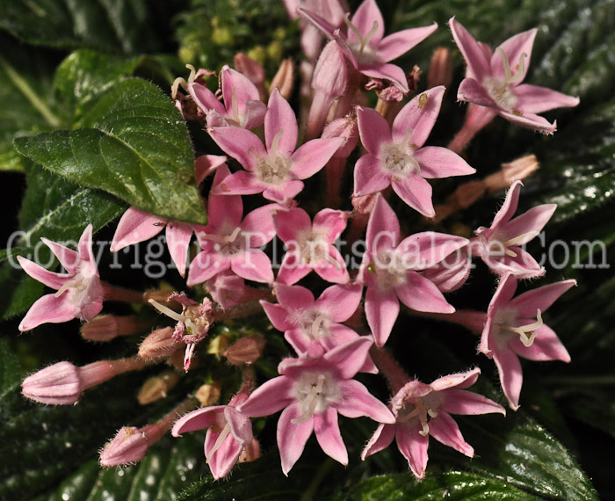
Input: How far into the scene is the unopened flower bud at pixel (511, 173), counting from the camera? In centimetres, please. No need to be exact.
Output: approx. 9 cm
